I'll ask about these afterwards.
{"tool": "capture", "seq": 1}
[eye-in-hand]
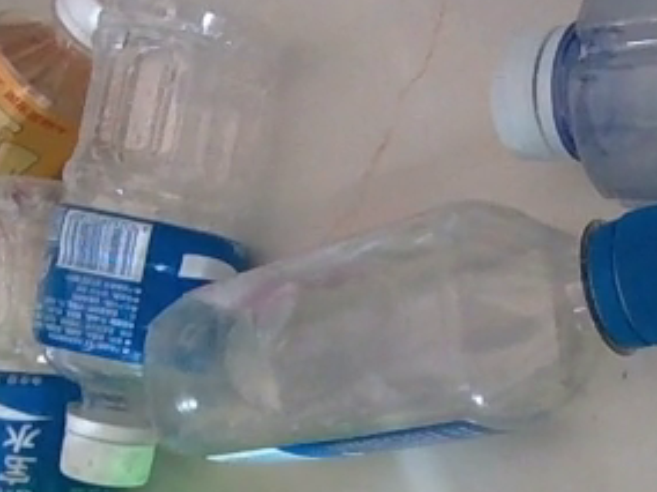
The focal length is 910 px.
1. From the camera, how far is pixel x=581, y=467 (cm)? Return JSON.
{"value_cm": 22.7}
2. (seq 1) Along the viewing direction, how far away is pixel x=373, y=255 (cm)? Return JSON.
{"value_cm": 22.1}
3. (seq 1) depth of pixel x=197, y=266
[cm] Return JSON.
{"value_cm": 29.3}
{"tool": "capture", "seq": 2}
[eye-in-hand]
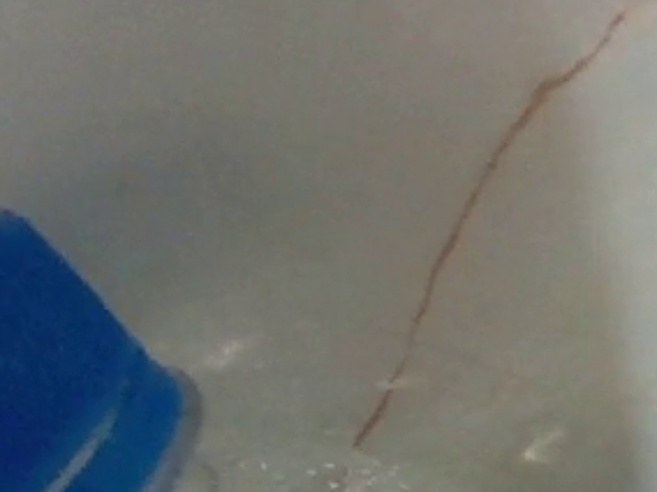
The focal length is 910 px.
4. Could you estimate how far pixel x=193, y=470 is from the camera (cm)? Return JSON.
{"value_cm": 9.1}
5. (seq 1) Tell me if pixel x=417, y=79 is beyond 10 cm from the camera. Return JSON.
{"value": true}
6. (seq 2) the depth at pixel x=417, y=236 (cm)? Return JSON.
{"value_cm": 8.5}
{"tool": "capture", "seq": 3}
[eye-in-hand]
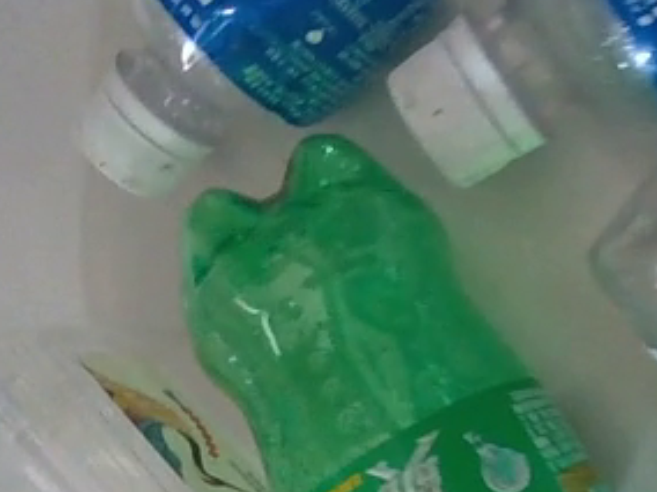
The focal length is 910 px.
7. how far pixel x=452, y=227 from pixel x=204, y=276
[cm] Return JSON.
{"value_cm": 6.8}
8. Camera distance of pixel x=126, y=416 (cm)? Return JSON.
{"value_cm": 20.1}
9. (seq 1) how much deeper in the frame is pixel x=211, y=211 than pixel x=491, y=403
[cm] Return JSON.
{"value_cm": 10.0}
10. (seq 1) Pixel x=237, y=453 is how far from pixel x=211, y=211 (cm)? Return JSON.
{"value_cm": 8.6}
